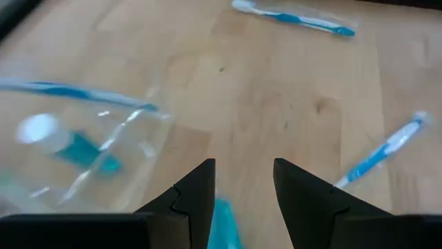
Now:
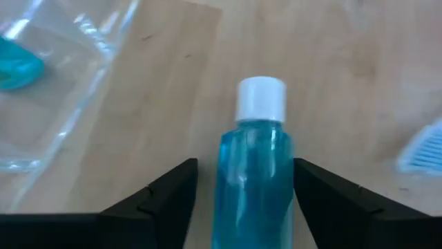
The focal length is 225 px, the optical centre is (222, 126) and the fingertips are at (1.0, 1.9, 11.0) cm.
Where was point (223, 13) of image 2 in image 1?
[212, 135]
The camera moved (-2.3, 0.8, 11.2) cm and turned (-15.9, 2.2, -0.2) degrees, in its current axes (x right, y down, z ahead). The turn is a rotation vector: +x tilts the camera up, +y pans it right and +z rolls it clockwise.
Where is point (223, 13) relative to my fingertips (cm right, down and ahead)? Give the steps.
Match in image 1: (212, 135)
Lens distortion: small
Without the rotation = (212, 135) rotated by (15.9, -2.2, 0.2) degrees = (203, 71)
Parallax in y = 71 - 13 = 58 px
Pixels from centre = 71 - 126 = -55 px
Depth = (focal length * move down - pixels from centre * move ahead) / parallax = (225 * 0.8 - (-55) * 11.2) / 58 = (180 - (-616)) / 58 = 796 / 58 = 13.7 cm
Right of the camera = (x - centre x) * depth / focal length = (223 - 222) * 13.7 / 225 = 0.1 cm
Down from the camera = (y - centre y) * depth / focal length = (13 - 126) * 13.7 / 225 = -6.9 cm
From the fingertips = (right, down, depth) - fingertips = (0.1, -6.9, 13.7) - (1.0, 1.9, 11.0) = (-0.9, -8.8, 2.7) cm
Is that point where the fingertips would close? no
